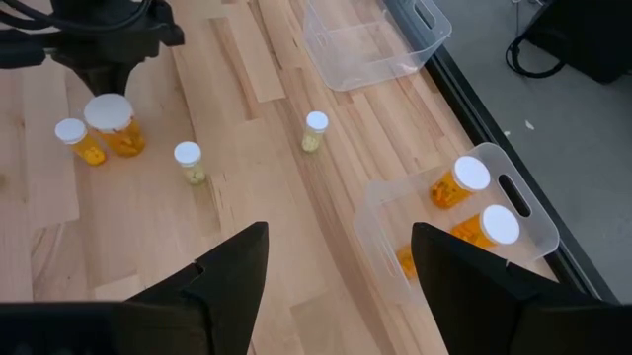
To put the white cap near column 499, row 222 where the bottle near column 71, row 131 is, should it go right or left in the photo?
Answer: left
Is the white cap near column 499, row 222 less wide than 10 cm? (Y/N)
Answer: Y
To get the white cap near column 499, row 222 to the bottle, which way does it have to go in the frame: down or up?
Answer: up
